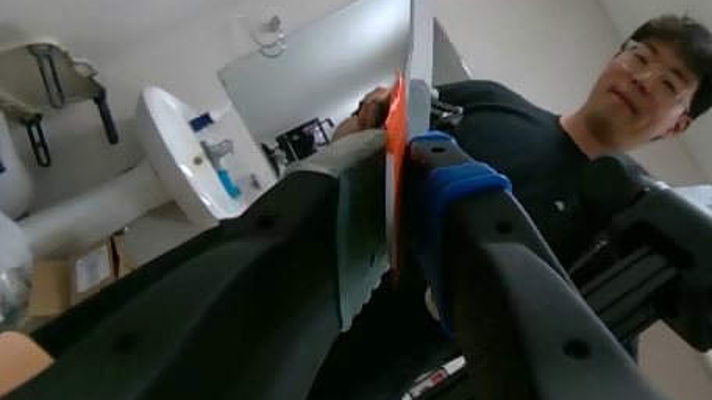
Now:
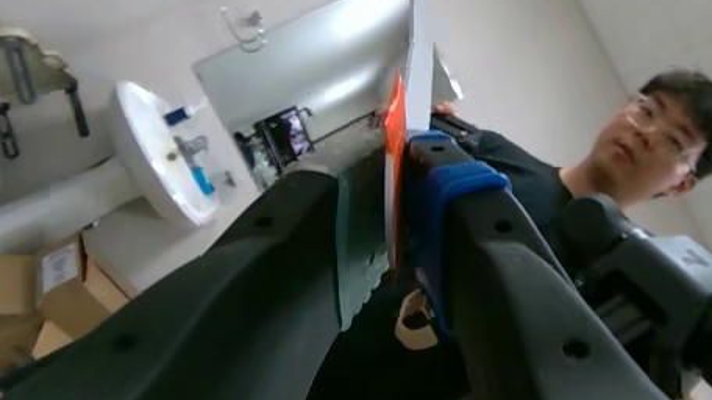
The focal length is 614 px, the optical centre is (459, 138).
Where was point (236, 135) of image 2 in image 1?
[261, 144]
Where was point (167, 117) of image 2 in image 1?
[193, 123]
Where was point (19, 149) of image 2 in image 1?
[52, 158]
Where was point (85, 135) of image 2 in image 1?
[114, 142]
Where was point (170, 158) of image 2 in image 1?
[197, 162]
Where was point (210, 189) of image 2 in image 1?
[236, 192]
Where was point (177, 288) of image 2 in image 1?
on the gripper
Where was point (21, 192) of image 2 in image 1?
[54, 200]
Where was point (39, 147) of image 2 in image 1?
[71, 156]
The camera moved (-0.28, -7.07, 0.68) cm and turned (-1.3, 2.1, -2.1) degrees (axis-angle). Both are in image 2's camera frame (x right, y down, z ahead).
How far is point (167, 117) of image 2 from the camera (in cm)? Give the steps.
Same point in image 1: (193, 123)
Lens distortion: small
Corrected for the turn = (193, 123) rotated by (1.3, -2.1, 2.1) degrees = (167, 98)
Disparity in y = 98 - 117 = -19 px
Pixels from centre = 98 - 138 = -40 px
Depth = (focal length × move down - pixels from centre × move ahead) / disparity = (614 × (-7.07) - (-40) × 0.68) / (-19) = (-4340.98 - (-27.2)) / (-19) = -4313.78 / (-19) = 227.0 cm
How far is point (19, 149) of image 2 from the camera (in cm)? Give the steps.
Same point in image 1: (52, 158)
Lens distortion: too large to triangulate
Depth ≈ 217.8 cm
